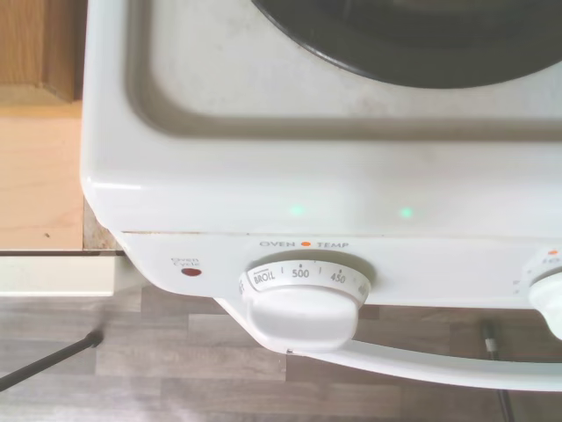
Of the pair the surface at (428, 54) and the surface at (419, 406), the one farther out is the surface at (419, 406).
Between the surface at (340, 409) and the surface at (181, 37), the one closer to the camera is the surface at (181, 37).
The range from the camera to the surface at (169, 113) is 21 cm.
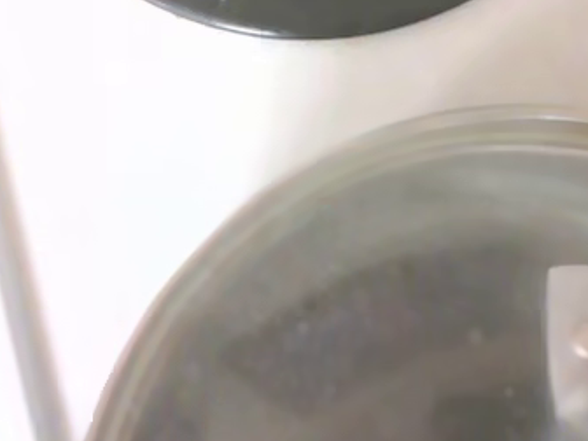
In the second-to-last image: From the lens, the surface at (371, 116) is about 21 cm away.
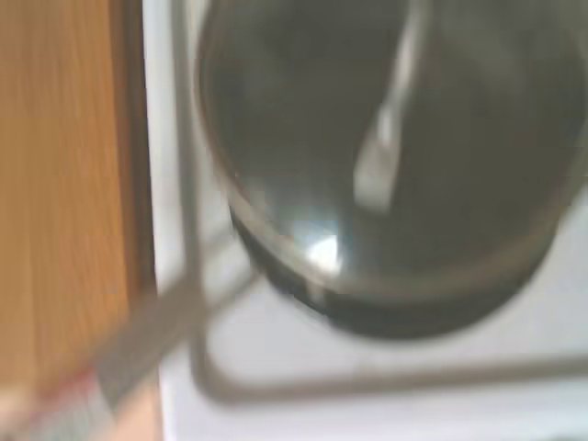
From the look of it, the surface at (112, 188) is 31 cm from the camera.
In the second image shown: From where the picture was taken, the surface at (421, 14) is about 29 cm away.
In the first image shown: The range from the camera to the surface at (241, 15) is 21 cm.
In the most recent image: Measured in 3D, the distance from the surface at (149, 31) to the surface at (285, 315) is 18 cm.
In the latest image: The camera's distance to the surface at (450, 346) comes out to 31 cm.
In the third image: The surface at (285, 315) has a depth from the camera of 31 cm.
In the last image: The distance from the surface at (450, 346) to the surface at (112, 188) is 21 cm.
